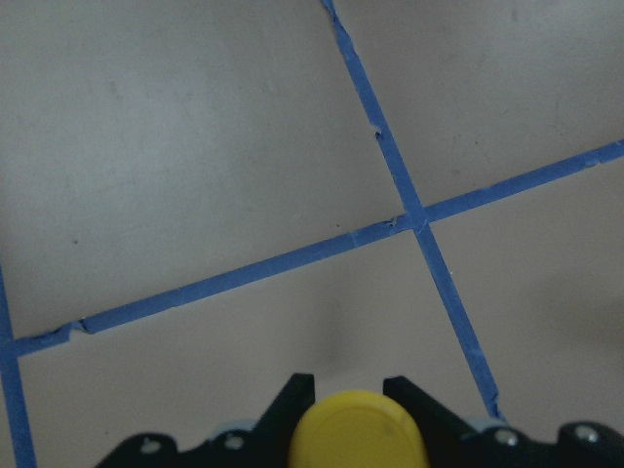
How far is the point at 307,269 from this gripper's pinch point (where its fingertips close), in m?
0.106

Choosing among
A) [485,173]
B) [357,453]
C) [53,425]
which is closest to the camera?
[357,453]

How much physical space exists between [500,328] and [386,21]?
0.205m

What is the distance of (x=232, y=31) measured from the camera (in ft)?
0.974

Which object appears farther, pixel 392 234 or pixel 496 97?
pixel 496 97

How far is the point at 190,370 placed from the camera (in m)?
0.245

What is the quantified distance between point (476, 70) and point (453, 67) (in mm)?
14

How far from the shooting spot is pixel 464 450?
105 mm

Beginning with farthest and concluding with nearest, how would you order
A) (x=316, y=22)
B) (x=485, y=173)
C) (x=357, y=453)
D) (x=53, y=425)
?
1. (x=316, y=22)
2. (x=485, y=173)
3. (x=53, y=425)
4. (x=357, y=453)

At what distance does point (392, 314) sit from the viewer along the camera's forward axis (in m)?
0.252

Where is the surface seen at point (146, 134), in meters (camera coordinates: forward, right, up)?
(0.279, -0.103, 0.062)

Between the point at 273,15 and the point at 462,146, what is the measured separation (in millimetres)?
151

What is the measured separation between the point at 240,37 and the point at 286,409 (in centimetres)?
24.7

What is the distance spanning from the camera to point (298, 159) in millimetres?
275

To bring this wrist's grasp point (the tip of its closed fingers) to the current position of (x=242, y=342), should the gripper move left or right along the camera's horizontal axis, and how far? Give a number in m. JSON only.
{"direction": "left", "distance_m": 0.051}

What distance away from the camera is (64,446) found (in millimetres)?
235

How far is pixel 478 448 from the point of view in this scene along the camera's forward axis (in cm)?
10.5

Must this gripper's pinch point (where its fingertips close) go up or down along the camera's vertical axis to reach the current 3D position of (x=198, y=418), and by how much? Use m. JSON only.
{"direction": "down", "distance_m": 0.040}

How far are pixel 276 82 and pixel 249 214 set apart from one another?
88 mm

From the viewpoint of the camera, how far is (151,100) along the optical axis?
28.5 centimetres

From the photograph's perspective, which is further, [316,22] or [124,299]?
[316,22]

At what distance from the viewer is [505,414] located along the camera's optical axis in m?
0.240

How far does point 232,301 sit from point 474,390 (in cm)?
14.0

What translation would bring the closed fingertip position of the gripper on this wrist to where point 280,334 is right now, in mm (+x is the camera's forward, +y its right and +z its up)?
(90, -30, 2)

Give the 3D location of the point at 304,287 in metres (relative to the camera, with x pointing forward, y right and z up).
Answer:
(0.256, -0.005, -0.030)

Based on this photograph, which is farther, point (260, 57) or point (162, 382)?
point (260, 57)

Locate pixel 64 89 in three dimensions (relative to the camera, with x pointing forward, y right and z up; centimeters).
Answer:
(28.6, -15.8, 9.2)
